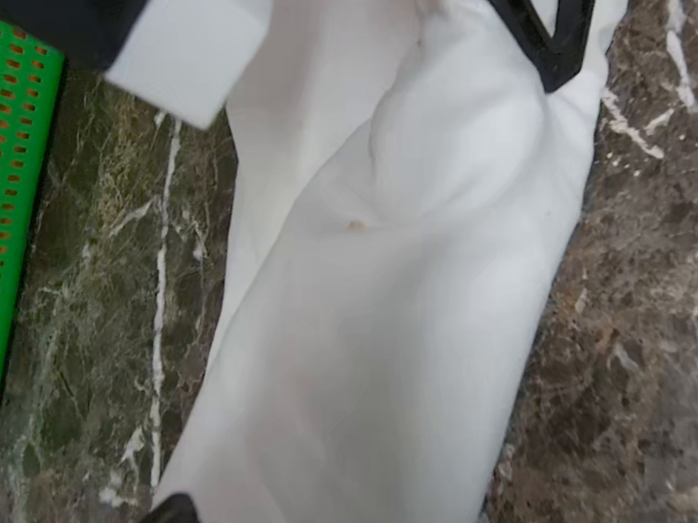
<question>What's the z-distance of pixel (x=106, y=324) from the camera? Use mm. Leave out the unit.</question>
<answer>303</answer>
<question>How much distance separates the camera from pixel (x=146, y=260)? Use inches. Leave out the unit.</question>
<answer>11.3</answer>
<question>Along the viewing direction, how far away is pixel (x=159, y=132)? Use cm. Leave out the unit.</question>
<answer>28.7</answer>
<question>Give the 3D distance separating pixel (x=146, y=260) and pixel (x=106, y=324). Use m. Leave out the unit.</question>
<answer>0.040</answer>
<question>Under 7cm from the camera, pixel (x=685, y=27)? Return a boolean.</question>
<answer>false</answer>
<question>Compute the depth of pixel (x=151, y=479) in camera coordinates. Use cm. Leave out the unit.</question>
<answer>28.0</answer>
